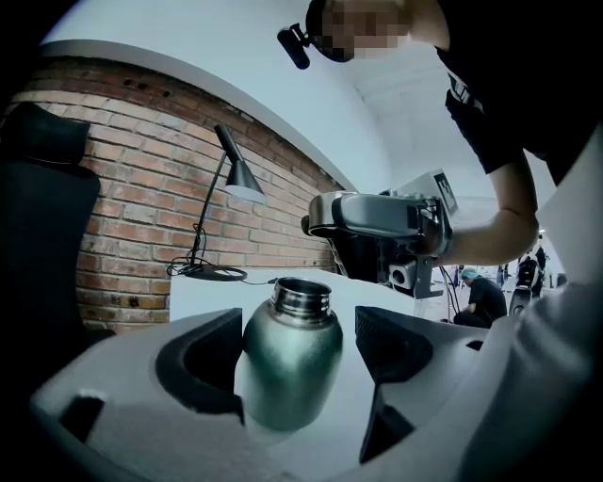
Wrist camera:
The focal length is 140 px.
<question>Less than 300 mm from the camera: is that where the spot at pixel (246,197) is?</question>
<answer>no</answer>
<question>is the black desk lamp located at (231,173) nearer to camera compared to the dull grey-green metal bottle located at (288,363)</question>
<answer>no</answer>
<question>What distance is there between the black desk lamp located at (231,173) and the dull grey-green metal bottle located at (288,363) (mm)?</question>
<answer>around 500 mm</answer>
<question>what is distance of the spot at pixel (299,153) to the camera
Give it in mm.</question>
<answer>around 790 mm</answer>
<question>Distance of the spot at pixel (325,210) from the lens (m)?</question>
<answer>around 0.105 m</answer>
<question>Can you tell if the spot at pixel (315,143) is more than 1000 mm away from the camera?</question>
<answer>no</answer>
